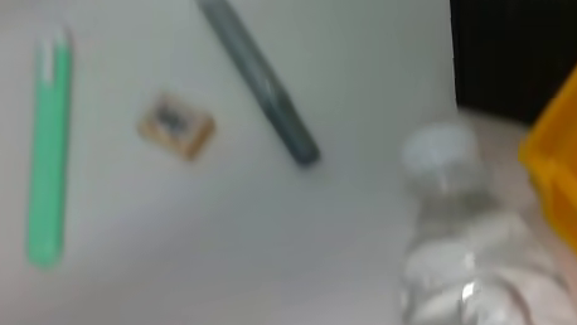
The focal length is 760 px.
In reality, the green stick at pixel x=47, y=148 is 1.7 centimeters wide.
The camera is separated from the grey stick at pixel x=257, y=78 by 35.7 centimeters.
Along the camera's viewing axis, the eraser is 35.4 centimeters out.
